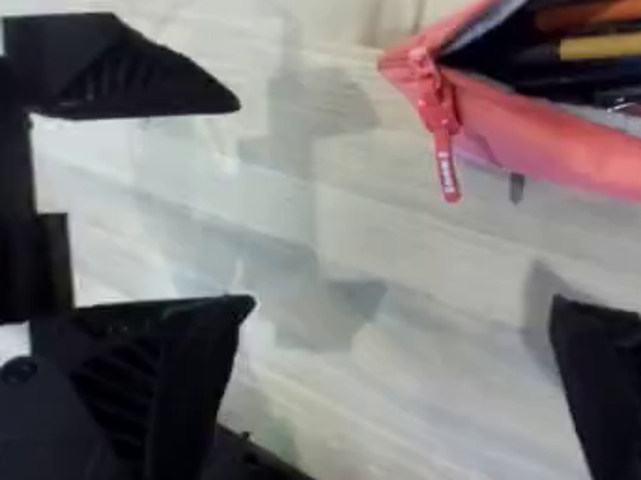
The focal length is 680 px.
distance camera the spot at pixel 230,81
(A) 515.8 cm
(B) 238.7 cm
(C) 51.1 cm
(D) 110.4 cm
(C) 51.1 cm

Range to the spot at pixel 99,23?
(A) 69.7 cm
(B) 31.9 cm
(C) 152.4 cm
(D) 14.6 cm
(B) 31.9 cm

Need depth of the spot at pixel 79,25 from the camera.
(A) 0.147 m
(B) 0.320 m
(B) 0.320 m

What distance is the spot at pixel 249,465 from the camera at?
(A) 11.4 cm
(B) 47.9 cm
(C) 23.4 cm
(B) 47.9 cm

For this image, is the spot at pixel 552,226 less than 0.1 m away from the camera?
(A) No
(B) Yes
(A) No

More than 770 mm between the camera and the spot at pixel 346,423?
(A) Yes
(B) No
(B) No

